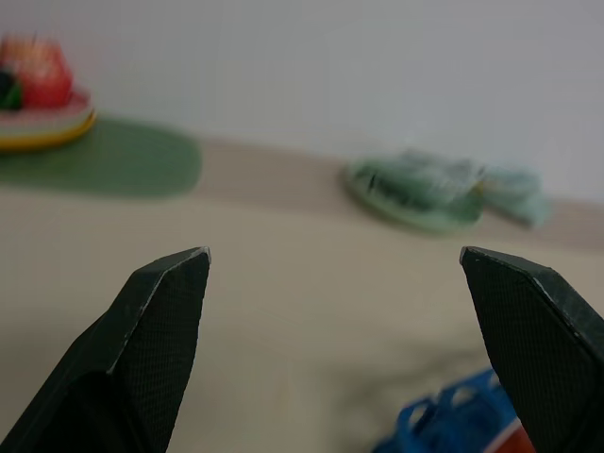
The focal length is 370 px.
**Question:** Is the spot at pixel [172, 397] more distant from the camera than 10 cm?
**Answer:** no

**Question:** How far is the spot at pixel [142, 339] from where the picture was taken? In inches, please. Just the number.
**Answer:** 2.5

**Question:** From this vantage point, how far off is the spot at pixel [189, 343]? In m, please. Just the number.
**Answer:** 0.085

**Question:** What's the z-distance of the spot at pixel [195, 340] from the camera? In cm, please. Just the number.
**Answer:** 9.0

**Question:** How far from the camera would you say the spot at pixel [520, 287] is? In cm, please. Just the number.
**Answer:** 7.6

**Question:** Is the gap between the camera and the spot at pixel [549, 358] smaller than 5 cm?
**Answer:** no

